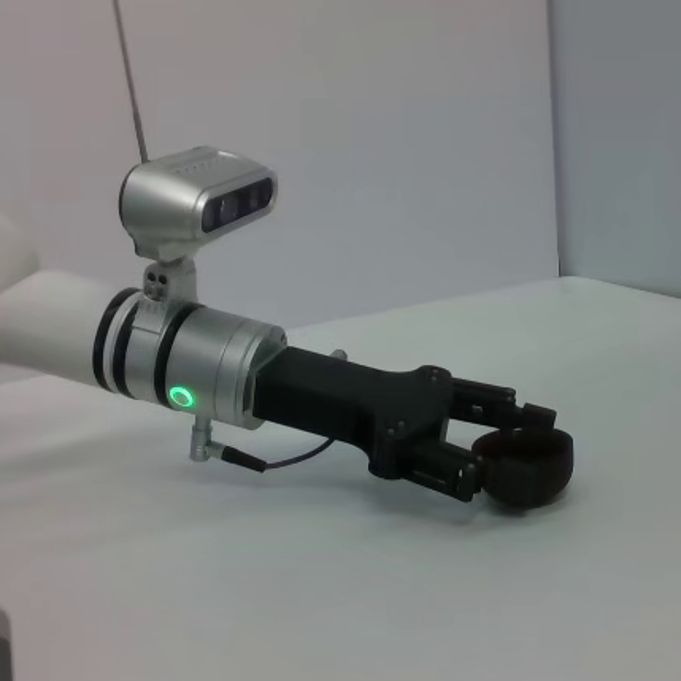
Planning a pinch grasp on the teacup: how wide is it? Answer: 4.5cm
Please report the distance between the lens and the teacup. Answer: 46.3cm
